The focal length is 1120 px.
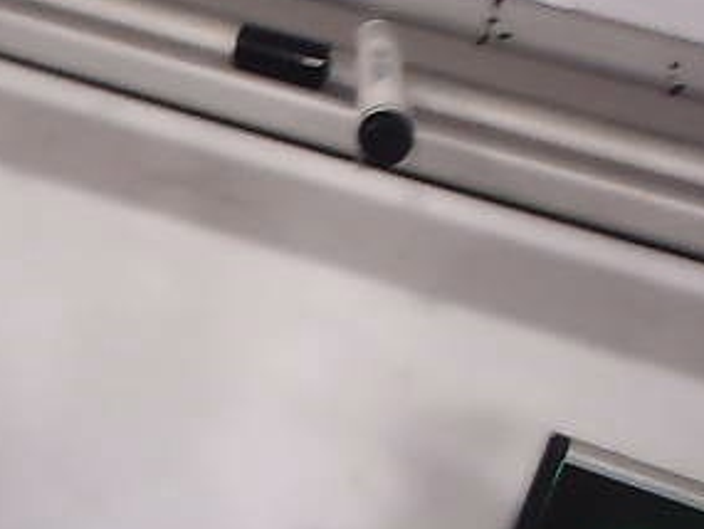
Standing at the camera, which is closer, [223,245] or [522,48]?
[522,48]

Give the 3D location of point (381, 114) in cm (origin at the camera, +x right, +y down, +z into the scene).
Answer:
(0.7, -3.8, 28.8)

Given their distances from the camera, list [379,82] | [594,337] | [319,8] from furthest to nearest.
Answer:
1. [594,337]
2. [319,8]
3. [379,82]

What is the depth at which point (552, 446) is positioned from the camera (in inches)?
31.72

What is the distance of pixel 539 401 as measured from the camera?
2.620 feet

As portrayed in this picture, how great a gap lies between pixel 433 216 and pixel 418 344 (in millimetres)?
99

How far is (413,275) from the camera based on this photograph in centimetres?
78.0

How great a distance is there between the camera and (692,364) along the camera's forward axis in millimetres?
761

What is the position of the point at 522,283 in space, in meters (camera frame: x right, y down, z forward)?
(0.114, 0.013, 0.765)

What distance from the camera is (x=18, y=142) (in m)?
0.81

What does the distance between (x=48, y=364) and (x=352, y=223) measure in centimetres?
28.8

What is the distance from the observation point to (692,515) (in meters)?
0.80

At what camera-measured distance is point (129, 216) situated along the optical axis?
32.05 inches

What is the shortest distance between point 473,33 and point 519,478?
0.51 meters

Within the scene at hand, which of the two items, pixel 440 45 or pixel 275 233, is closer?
pixel 440 45

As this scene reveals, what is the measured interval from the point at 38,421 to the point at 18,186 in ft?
0.68

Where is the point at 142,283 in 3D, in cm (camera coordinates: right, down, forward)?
(-15.8, 1.4, 83.4)

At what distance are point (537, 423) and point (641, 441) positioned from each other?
7.0cm

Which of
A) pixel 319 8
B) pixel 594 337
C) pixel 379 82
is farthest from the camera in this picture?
pixel 594 337

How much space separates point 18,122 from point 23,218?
76 millimetres

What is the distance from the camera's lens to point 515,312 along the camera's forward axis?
30.50 inches

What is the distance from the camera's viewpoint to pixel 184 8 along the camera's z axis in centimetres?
40.6

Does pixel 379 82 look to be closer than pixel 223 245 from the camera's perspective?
Yes
